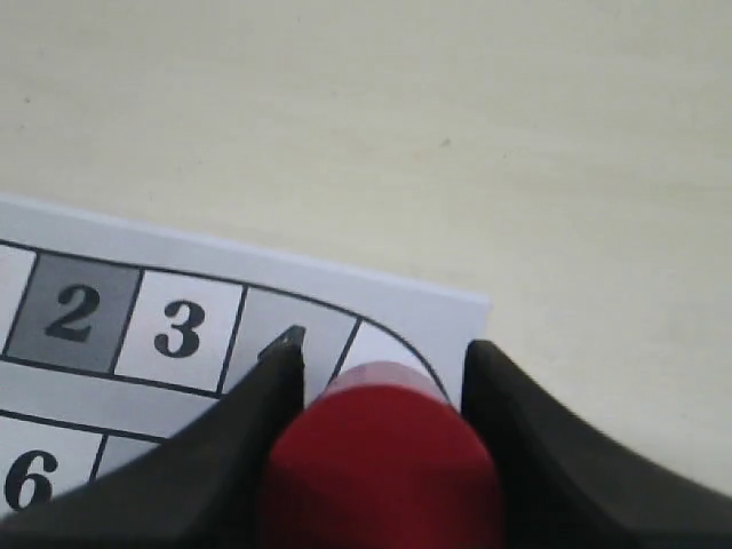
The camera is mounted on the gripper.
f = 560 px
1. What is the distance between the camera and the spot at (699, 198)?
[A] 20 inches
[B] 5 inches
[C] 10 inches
[C] 10 inches
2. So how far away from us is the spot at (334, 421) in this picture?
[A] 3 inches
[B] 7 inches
[A] 3 inches
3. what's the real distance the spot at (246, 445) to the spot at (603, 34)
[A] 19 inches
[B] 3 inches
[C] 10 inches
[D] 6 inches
[C] 10 inches
